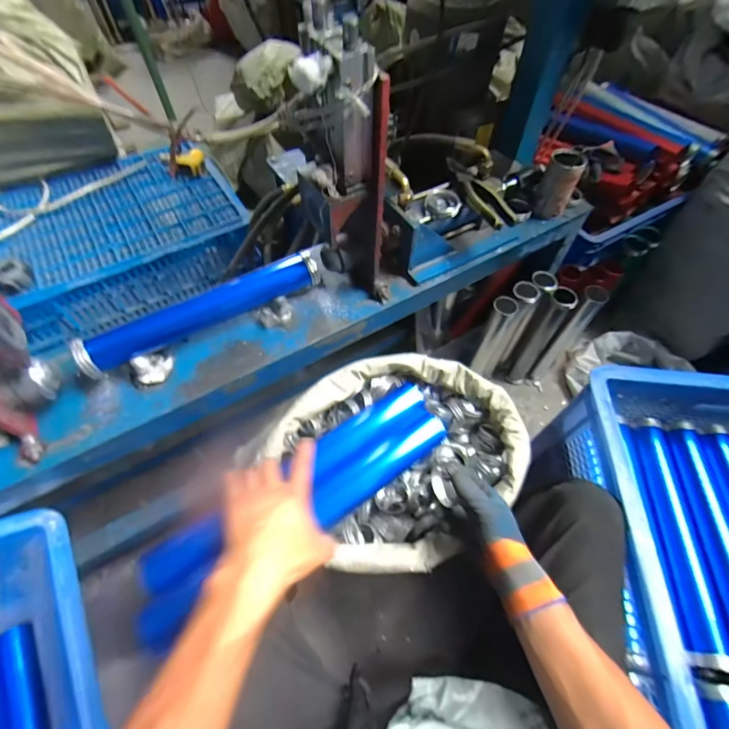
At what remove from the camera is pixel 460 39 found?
2.164 ft

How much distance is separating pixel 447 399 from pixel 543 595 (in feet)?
1.129

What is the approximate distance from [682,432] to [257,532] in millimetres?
714

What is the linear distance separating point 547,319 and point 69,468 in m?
0.960

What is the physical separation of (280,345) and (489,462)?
38.0 cm

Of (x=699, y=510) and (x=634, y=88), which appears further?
(x=634, y=88)

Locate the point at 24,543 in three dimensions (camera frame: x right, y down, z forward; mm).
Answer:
(-490, 258, 541)

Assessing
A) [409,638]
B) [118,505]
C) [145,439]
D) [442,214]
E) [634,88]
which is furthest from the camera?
[634,88]

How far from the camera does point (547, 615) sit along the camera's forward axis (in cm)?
38.9

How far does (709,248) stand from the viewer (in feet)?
2.885

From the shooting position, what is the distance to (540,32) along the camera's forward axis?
1.967 ft

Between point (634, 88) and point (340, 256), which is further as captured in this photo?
point (634, 88)

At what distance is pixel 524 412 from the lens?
1069 mm

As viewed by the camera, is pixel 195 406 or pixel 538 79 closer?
pixel 195 406

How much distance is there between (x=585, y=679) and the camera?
0.353 metres

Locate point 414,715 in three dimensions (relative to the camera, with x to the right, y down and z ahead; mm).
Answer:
(54, 379, 405)

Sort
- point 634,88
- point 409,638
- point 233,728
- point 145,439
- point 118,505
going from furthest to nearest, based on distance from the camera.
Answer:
point 634,88 → point 118,505 → point 409,638 → point 145,439 → point 233,728

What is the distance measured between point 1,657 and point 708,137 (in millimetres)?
1923

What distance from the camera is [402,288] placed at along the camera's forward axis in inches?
26.12

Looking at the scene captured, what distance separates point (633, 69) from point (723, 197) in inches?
25.06

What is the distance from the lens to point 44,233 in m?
0.892

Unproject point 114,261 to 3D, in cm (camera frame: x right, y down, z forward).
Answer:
(-56.7, -23.2, 84.9)

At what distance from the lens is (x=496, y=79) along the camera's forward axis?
1.032 metres
